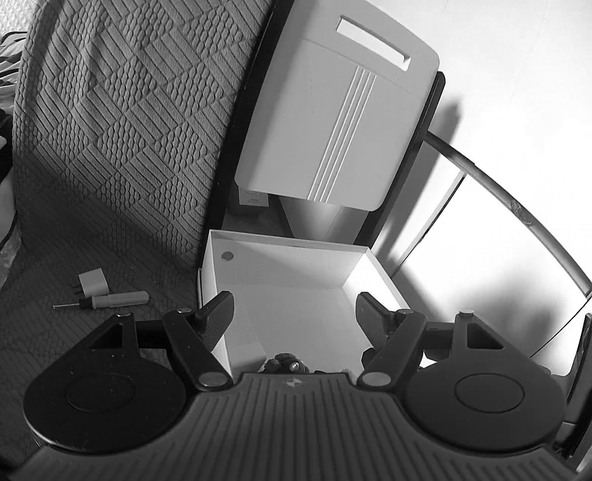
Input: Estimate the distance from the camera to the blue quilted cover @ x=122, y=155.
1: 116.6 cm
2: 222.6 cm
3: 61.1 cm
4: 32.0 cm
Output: 4
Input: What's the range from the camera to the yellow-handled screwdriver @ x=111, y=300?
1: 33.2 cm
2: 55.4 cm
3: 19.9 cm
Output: 1
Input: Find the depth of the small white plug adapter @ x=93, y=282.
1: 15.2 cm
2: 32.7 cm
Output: 2
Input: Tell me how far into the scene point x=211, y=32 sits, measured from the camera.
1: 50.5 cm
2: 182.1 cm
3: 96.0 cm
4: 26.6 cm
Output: 4
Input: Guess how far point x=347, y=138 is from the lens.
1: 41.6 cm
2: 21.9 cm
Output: 1
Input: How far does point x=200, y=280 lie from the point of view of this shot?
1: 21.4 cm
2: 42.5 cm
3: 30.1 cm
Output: 2
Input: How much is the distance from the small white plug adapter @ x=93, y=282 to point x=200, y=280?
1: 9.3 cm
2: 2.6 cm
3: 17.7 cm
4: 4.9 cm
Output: 3
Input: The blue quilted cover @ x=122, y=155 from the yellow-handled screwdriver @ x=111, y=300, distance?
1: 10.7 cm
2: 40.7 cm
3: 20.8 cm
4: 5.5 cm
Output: 3
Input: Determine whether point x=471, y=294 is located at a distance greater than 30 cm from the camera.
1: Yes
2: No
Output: 1
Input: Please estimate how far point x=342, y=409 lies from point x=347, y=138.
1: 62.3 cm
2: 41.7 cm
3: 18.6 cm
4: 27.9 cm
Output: 2
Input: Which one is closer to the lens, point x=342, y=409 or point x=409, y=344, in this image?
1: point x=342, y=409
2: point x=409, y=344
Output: 1
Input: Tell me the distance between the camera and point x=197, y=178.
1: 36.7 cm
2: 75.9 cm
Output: 1
